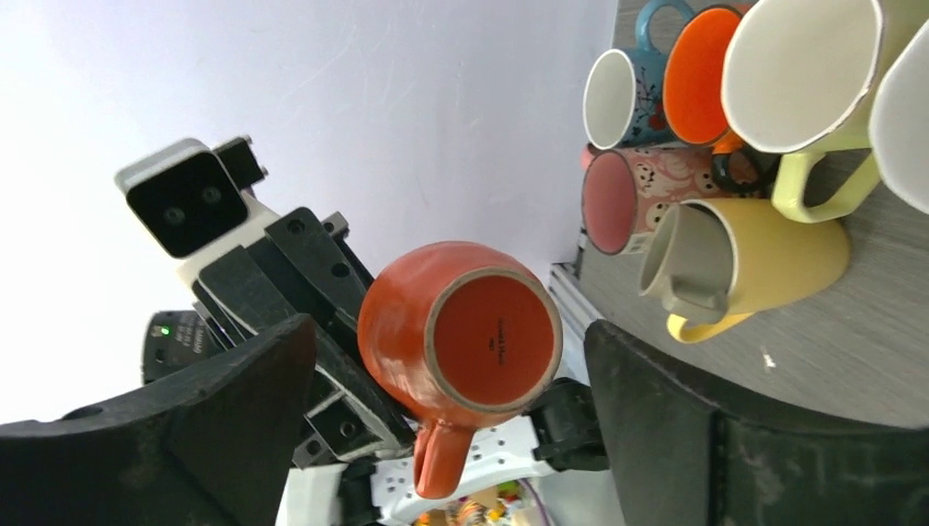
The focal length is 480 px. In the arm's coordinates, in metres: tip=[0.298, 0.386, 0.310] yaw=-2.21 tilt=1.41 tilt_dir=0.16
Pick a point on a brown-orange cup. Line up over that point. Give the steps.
Brown-orange cup: pixel (459, 322)
Spot straight below the gripper: (449, 326)
Error right in the image ≈ 0.026 m
Error up in the image ≈ 0.007 m
Image right, in the arm's axes = (cos(yaw), sin(yaw)) = (cos(-2.21), sin(-2.21)) = (-0.597, -0.803)
Image up, in the arm's axes = (-sin(yaw), cos(yaw)) = (0.803, -0.597)
Move = error right * image right + error up * image up = 0.026 * (-0.597, -0.803) + 0.007 * (0.803, -0.597) = (-0.010, -0.025) m
New position = tip + move = (0.298, 0.386) + (-0.010, -0.025) = (0.288, 0.361) m
Distance to move = sqrt((-0.010)^2 + (-0.025)^2) = 0.027 m
Already lined up (within 0.02 m)? 0.027 >= 0.02, so no
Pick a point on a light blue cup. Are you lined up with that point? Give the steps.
Light blue cup: pixel (623, 109)
Spot straight below the gripper: (449, 326)
Error right in the image ≈ -0.219 m, after correcting for the viewing angle (in raw pixels, the point is right of the landing spot)
Error up in the image ≈ 0.122 m
Image right, in the arm's axes = (cos(yaw), sin(yaw)) = (cos(-2.21), sin(-2.21)) = (-0.597, -0.803)
Image up, in the arm's axes = (-sin(yaw), cos(yaw)) = (0.803, -0.597)
Move = error right * image right + error up * image up = -0.219 * (-0.597, -0.803) + 0.122 * (0.803, -0.597) = (0.229, 0.103) m
New position = tip + move = (0.298, 0.386) + (0.229, 0.103) = (0.527, 0.489) m
Distance to move = sqrt(0.229^2 + 0.103^2) = 0.251 m
Lined up (within 0.02 m)? 0.251 >= 0.02, so no
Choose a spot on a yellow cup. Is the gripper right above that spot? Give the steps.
Yellow cup: pixel (791, 254)
Spot straight below the gripper: (449, 326)
Error right in the image ≈ -0.096 m, after correcting for the viewing angle (in raw pixels, the point is right of the landing spot)
Error up in the image ≈ 0.010 m
Image right, in the arm's axes = (cos(yaw), sin(yaw)) = (cos(-2.21), sin(-2.21)) = (-0.597, -0.803)
Image up, in the arm's axes = (-sin(yaw), cos(yaw)) = (0.803, -0.597)
Move = error right * image right + error up * image up = -0.096 * (-0.597, -0.803) + 0.010 * (0.803, -0.597) = (0.065, 0.071) m
New position = tip + move = (0.298, 0.386) + (0.065, 0.071) = (0.363, 0.457) m
Distance to move = sqrt(0.065^2 + 0.071^2) = 0.096 m
Lined up (within 0.02 m)? 0.096 >= 0.02, so no
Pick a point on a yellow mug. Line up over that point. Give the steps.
Yellow mug: pixel (804, 68)
Spot straight below the gripper: (449, 326)
Error right in the image ≈ -0.048 m, after correcting for the viewing angle (in raw pixels, the point is right of the landing spot)
Error up in the image ≈ 0.104 m
Image right, in the arm's axes = (cos(yaw), sin(yaw)) = (cos(-2.21), sin(-2.21)) = (-0.597, -0.803)
Image up, in the arm's axes = (-sin(yaw), cos(yaw)) = (0.803, -0.597)
Move = error right * image right + error up * image up = -0.048 * (-0.597, -0.803) + 0.104 * (0.803, -0.597) = (0.112, -0.024) m
New position = tip + move = (0.298, 0.386) + (0.112, -0.024) = (0.410, 0.362) m
Distance to move = sqrt(0.112^2 + (-0.024)^2) = 0.115 m
Already lined up (within 0.02 m)? 0.115 >= 0.02, so no
